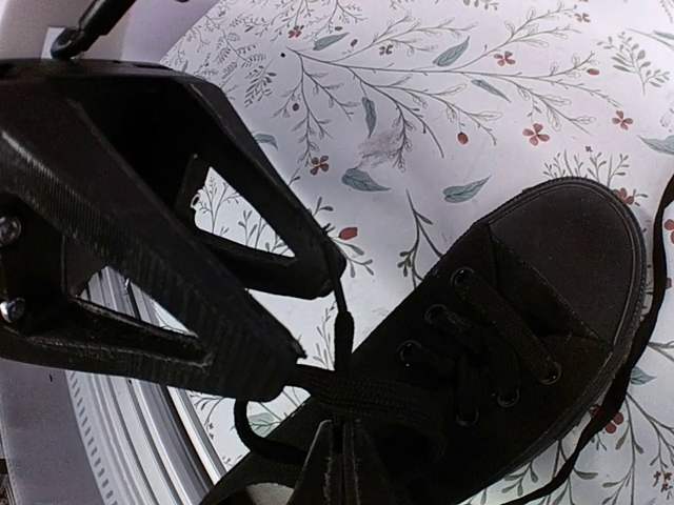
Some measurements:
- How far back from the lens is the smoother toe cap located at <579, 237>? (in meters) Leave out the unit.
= 0.106
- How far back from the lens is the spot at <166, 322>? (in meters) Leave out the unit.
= 0.243
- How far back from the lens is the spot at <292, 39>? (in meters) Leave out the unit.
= 0.287
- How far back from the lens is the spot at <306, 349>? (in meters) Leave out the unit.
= 0.190
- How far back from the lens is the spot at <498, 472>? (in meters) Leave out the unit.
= 0.107
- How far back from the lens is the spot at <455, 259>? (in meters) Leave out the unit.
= 0.132
